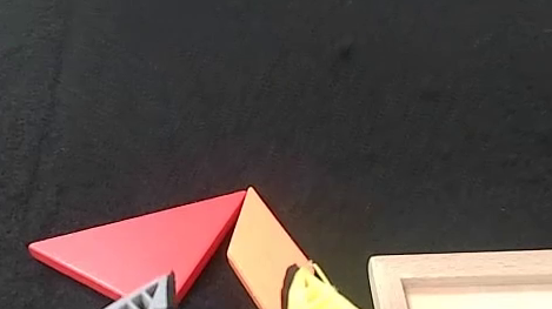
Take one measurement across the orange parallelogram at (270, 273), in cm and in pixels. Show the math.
Actual size ≈ 2.6 cm
Edges: (246, 289), (303, 253)
Size in the image = √((303 - 246)² + (289 - 253)²) = 67 px
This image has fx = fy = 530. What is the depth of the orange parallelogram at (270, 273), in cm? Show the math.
Distance = focal length × actual size / size in the image = 530 × 2.6 / 67 = 20.6 cm
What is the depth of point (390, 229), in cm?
21.6
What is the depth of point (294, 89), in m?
0.274
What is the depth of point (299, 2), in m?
0.324
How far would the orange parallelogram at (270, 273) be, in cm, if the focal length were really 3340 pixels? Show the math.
Distance = focal length × actual size / size in the image = 3340 × 2.6 / 67 = 129.6 cm
